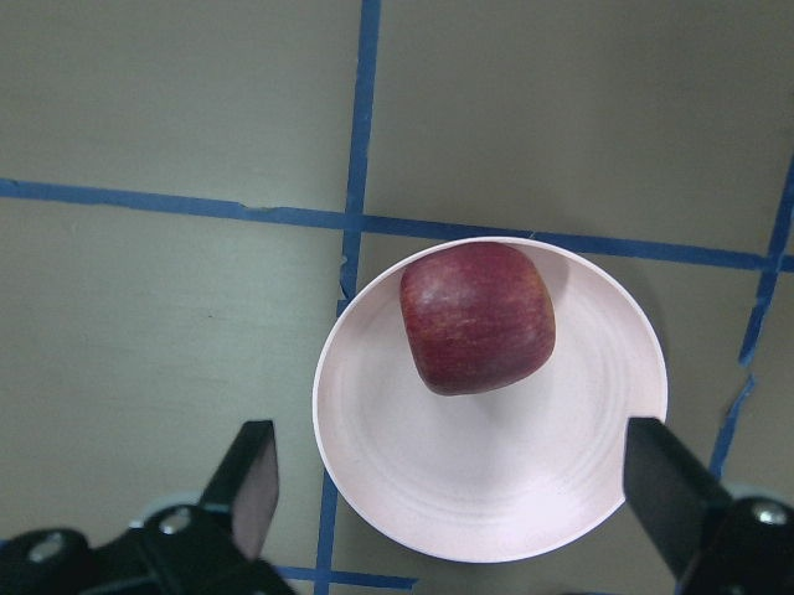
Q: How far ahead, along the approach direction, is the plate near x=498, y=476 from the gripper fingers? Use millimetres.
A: 182
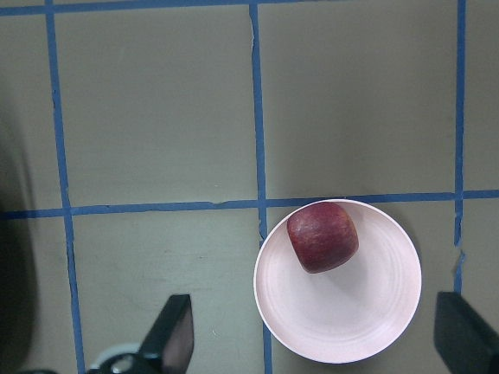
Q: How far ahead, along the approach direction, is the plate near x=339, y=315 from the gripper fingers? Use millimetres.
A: 318
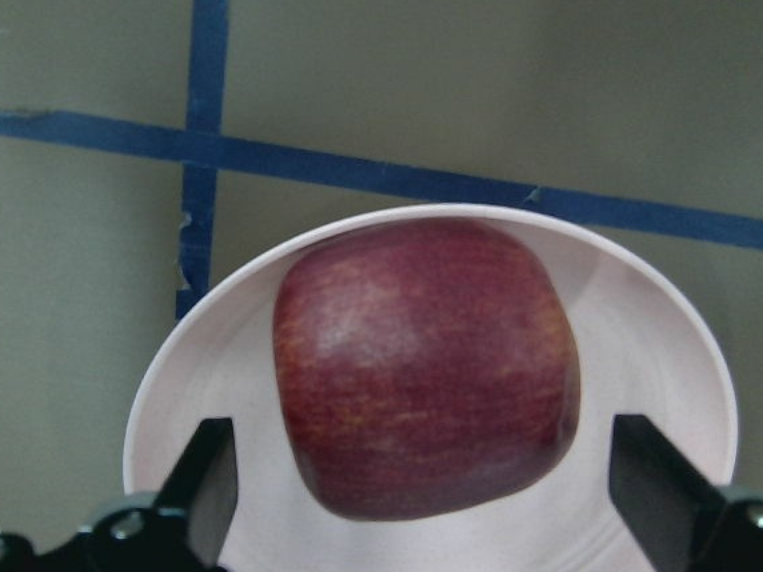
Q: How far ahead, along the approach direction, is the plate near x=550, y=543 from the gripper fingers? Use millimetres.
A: 69
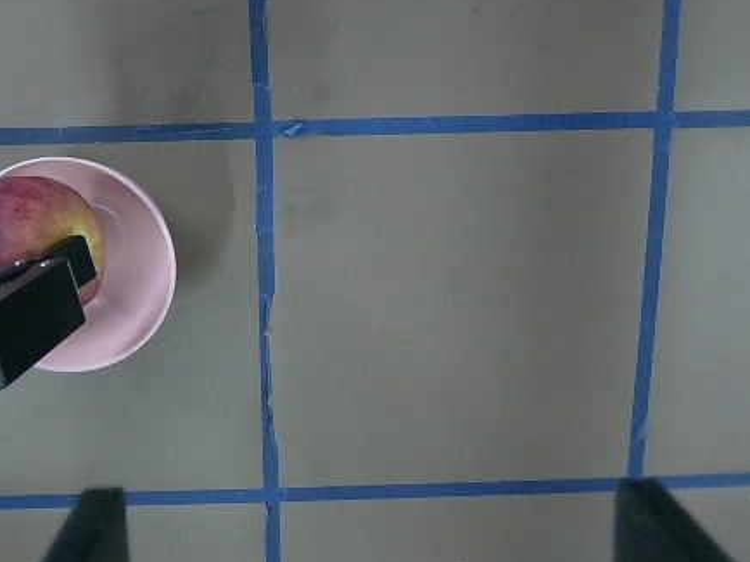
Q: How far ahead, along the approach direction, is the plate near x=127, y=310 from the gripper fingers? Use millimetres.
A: 309
